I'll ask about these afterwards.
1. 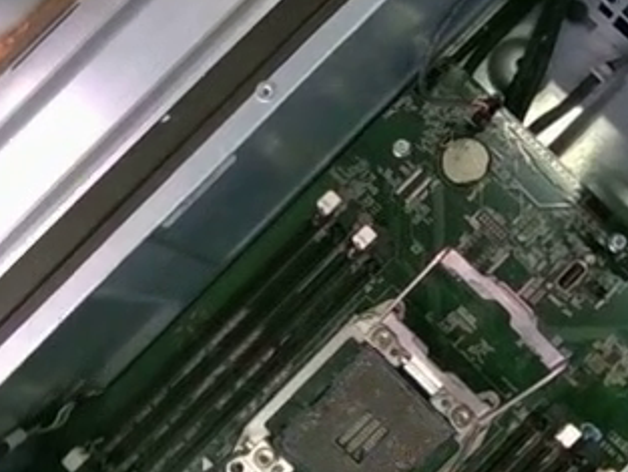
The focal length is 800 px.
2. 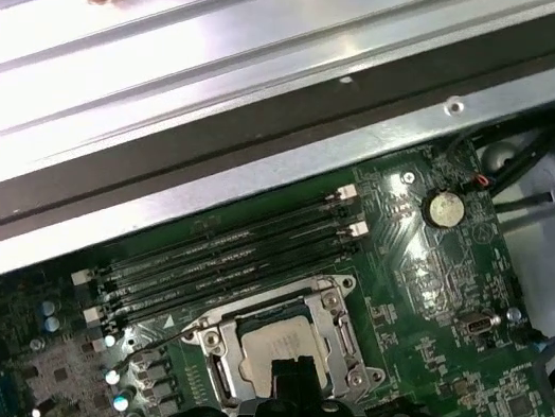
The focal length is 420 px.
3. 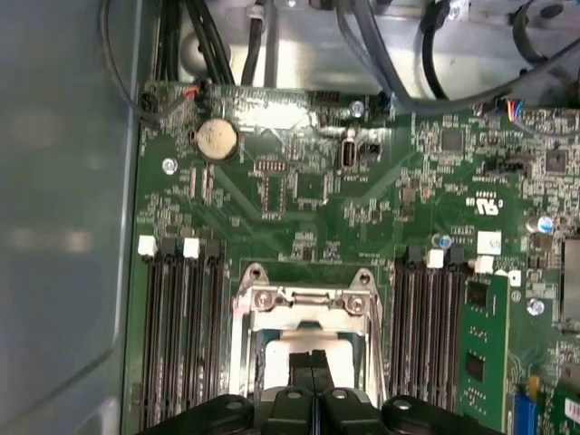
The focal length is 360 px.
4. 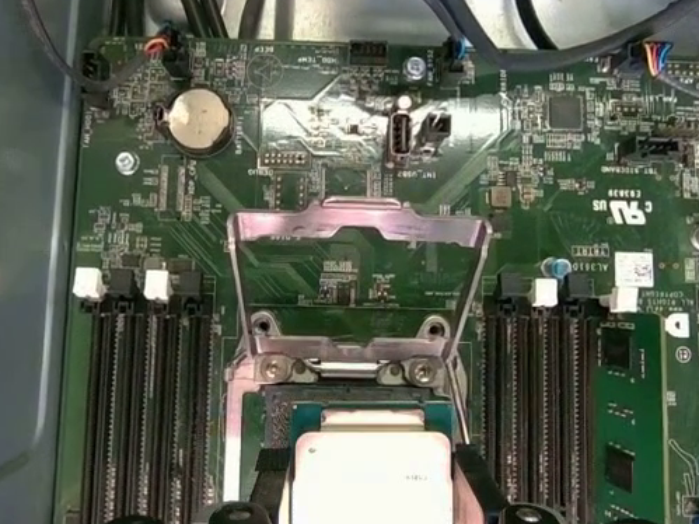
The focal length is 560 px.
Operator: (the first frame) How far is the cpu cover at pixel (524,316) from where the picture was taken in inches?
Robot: 10.9
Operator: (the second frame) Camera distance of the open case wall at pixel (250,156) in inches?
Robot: 3.5
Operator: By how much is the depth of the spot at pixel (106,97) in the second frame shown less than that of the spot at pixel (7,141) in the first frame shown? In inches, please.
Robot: 4.6
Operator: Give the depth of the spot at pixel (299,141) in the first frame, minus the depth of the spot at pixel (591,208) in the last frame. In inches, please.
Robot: 3.6
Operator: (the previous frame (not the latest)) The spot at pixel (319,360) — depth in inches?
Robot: 5.9
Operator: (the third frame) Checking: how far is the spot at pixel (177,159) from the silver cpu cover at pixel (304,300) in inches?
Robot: 3.8
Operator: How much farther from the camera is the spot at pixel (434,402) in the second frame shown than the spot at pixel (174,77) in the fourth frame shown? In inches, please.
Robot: 2.3
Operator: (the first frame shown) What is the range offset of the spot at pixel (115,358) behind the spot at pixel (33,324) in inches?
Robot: 5.6
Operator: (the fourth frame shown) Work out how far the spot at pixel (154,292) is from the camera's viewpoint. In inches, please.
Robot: 6.3
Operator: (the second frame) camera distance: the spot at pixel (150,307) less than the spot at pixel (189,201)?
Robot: No
